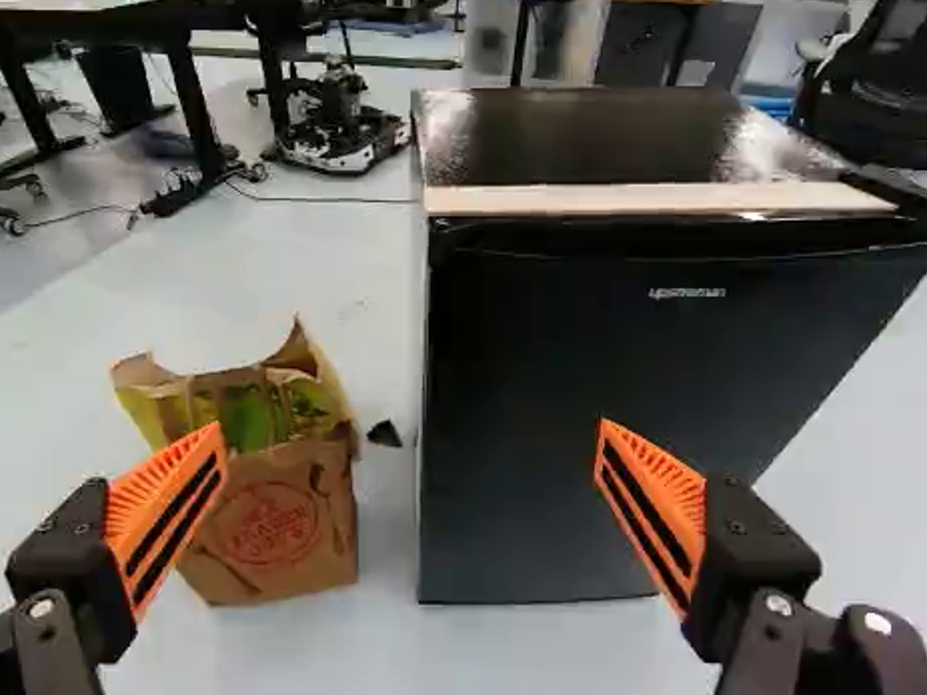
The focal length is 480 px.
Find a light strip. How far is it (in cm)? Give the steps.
Pixel: (649, 199)
Edge pixels: (423, 204), (875, 196)
Size in the image = √((875 − 423)² + (204 − 196)²) = 452 px
Physical size ≈ 41.4 cm
Depth = focal length × physical size / size in the image = 480 × 41.4 / 452 = 44.0 cm
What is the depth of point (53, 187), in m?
2.242
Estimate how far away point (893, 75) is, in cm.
142.7
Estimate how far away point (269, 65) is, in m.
2.244
